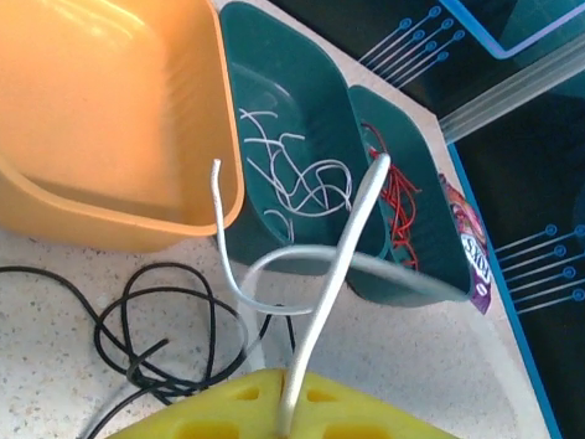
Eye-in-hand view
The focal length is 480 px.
<question>does the camera sit more than 75cm from the spot at 48,83
[A] No
[B] Yes</question>
<answer>A</answer>
<question>In the actual world, the spot at 558,44 is how far from the spot at 415,76?
[A] 38cm
[B] 62cm
[C] 24cm</question>
<answer>C</answer>
<question>Need depth of the spot at 415,76 from the camera.
[A] 22cm
[B] 81cm
[C] 11cm
[D] 42cm</question>
<answer>B</answer>
<question>How big is the depth gap between the spot at 558,44 and the spot at 223,65?
[A] 26cm
[B] 44cm</question>
<answer>B</answer>
